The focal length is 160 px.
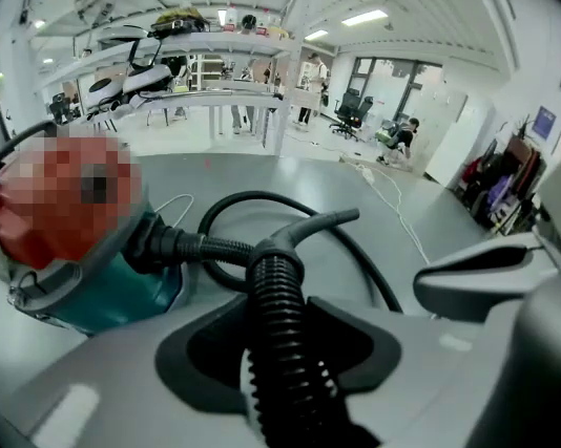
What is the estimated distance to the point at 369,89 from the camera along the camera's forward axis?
3404 millimetres

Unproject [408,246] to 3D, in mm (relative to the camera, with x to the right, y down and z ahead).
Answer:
(665, 120, 700)

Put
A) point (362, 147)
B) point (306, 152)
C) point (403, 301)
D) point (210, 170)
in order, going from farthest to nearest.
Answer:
point (362, 147), point (306, 152), point (210, 170), point (403, 301)

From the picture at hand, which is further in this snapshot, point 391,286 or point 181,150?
point 181,150

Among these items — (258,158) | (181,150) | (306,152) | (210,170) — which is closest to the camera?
(210,170)

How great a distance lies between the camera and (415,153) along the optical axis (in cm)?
220.4

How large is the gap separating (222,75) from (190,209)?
1443mm

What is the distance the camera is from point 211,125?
1402mm

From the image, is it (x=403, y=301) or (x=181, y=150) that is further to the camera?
(x=181, y=150)

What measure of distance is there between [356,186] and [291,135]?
2.037m

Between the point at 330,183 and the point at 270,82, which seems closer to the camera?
the point at 330,183

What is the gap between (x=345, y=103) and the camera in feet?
10.926

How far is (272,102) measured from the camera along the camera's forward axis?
86.0 cm

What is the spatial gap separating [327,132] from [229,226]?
11.894 ft

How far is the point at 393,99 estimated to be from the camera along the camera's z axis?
2.823m

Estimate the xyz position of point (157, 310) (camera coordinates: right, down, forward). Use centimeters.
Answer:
(-25.8, 18.5, 26.0)

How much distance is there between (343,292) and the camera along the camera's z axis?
19.53 inches

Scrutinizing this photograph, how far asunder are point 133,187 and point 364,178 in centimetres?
130.2

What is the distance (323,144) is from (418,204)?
1942 mm

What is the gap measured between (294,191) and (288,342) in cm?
78.4

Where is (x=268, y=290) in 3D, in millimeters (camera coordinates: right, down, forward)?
(-8, 46, 106)

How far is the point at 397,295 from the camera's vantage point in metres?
0.507

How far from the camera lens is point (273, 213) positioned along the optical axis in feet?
2.276
